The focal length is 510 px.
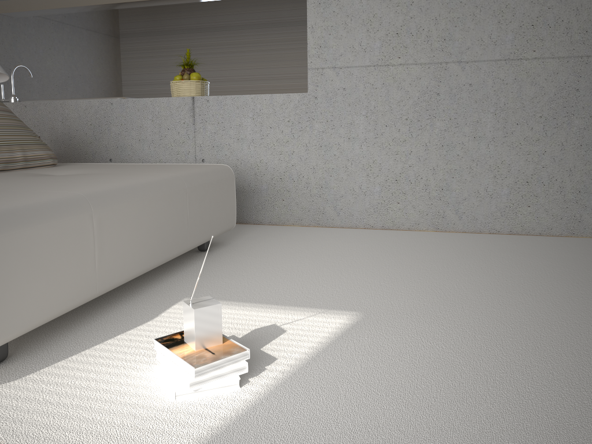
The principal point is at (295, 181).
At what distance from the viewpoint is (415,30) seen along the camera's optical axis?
3.56 meters

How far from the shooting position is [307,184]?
3888mm

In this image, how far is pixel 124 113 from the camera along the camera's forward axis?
4.25 metres

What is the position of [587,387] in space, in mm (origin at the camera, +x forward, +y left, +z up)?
(1477, -841, -595)

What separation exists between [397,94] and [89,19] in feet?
20.3

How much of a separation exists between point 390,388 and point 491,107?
8.25ft

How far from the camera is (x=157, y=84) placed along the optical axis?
8.66 m

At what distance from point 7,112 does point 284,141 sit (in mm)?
1874

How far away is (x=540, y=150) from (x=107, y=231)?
9.16ft

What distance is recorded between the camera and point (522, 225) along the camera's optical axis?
11.5ft

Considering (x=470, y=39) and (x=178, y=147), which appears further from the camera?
(x=178, y=147)

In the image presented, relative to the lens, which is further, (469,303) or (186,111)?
(186,111)

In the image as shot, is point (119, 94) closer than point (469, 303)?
No

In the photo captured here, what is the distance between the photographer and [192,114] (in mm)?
4082

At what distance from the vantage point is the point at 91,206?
199 cm

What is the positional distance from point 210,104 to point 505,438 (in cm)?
327

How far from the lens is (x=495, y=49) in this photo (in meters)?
3.44

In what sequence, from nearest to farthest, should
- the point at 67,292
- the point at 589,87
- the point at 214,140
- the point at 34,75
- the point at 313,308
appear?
the point at 67,292 < the point at 313,308 < the point at 589,87 < the point at 214,140 < the point at 34,75

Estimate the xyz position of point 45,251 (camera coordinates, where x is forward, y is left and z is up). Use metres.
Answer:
(1.75, 0.85, -0.24)

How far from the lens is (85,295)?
6.40ft

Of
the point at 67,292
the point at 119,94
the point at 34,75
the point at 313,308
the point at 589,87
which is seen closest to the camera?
the point at 67,292

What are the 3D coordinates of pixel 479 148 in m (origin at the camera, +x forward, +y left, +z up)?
(3.53, -1.27, 0.23)

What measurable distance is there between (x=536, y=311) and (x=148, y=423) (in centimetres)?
155
